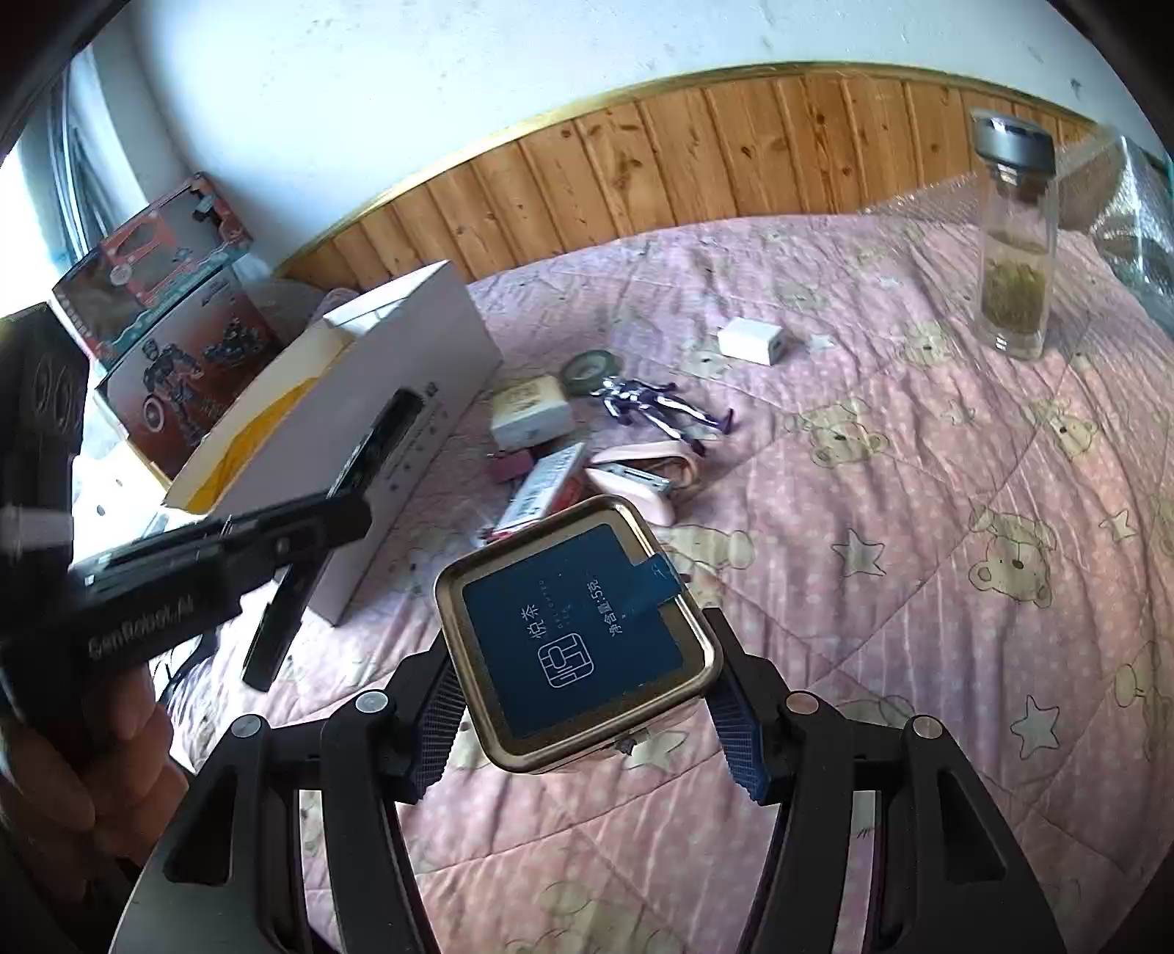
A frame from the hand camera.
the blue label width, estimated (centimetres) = 4.0
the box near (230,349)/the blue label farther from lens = box
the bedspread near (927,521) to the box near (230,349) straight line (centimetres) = 116.0
